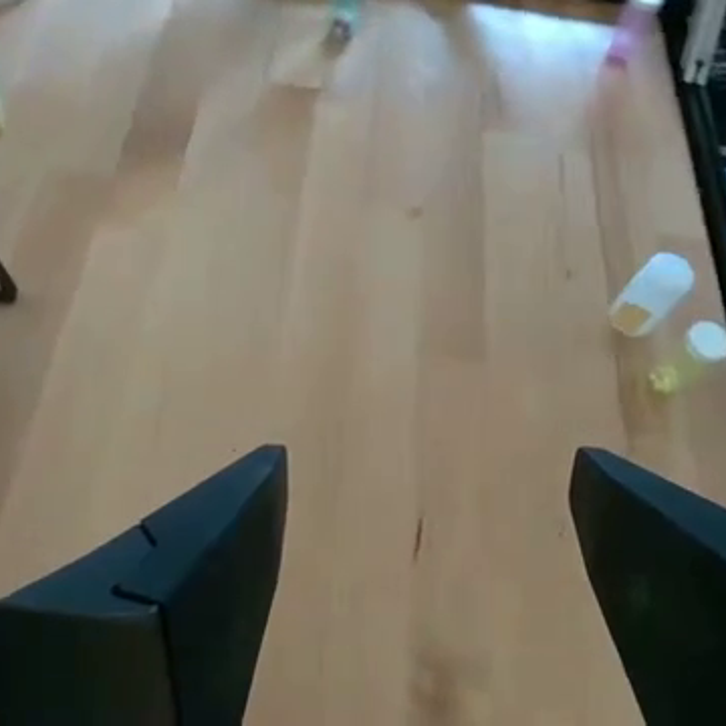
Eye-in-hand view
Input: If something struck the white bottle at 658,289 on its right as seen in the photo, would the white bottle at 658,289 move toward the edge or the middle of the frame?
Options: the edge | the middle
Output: the middle
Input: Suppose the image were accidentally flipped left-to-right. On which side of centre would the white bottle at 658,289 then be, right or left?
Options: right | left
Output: left
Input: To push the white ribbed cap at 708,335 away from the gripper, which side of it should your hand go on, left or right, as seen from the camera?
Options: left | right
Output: left
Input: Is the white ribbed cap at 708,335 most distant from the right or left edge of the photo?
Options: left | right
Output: left
